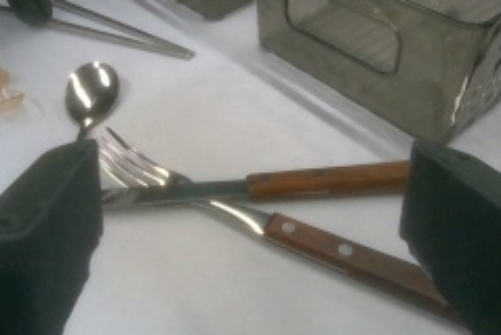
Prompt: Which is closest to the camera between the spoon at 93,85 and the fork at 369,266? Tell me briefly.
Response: The fork is nearer the lens.

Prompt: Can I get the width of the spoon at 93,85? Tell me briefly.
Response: Something like 41 millimetres.

